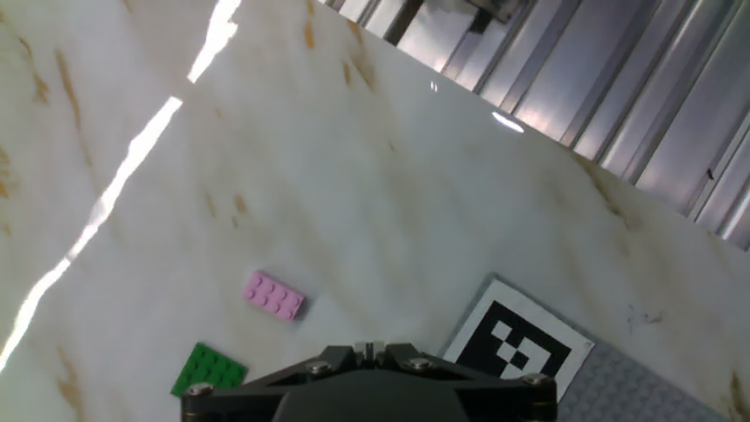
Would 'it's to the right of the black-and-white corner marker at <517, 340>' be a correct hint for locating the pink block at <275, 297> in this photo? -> no
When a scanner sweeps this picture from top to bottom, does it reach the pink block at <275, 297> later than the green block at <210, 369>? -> no
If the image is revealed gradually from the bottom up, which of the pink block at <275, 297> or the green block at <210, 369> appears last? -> the pink block
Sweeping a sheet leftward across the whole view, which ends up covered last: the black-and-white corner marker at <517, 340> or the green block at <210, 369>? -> the green block
